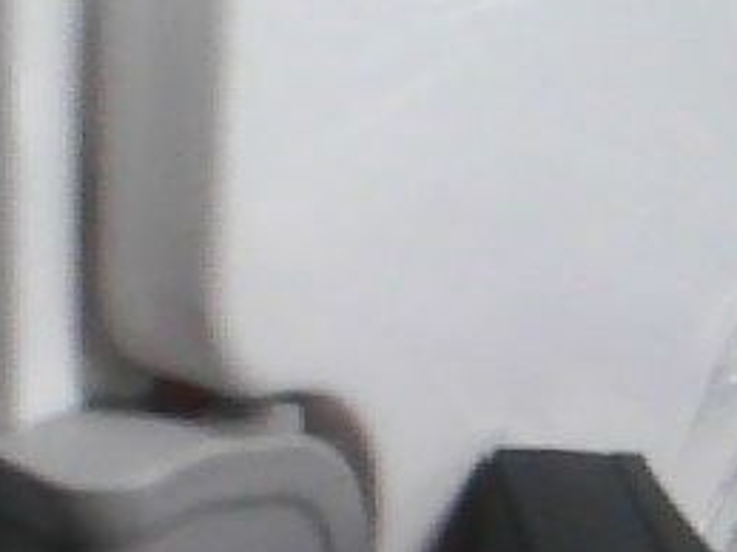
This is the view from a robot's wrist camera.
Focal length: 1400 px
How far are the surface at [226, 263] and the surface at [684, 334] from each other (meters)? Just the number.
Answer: 0.07
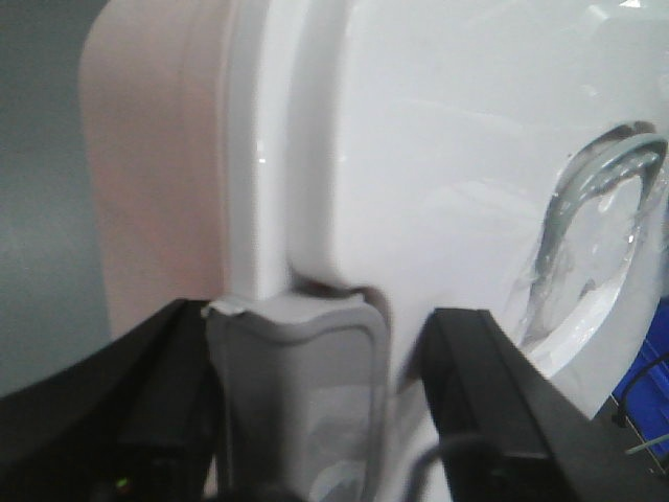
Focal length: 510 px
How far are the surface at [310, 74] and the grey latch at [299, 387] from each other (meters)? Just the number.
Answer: 0.05
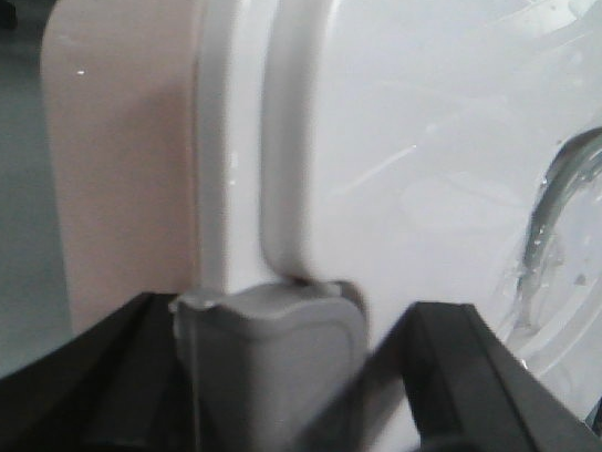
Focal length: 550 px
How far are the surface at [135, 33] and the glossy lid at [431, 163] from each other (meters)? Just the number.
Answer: 0.06
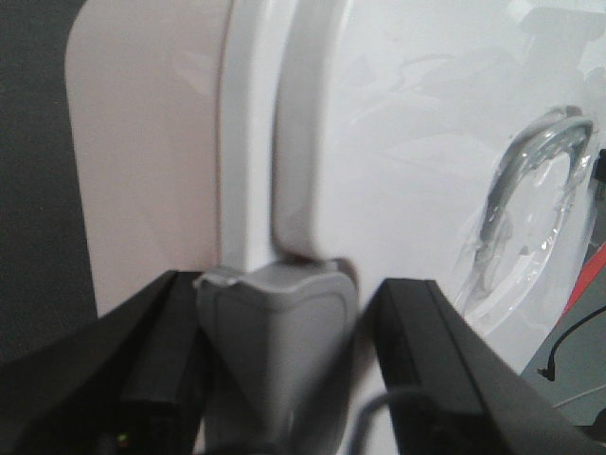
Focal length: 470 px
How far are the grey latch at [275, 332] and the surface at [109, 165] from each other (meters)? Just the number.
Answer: 0.06
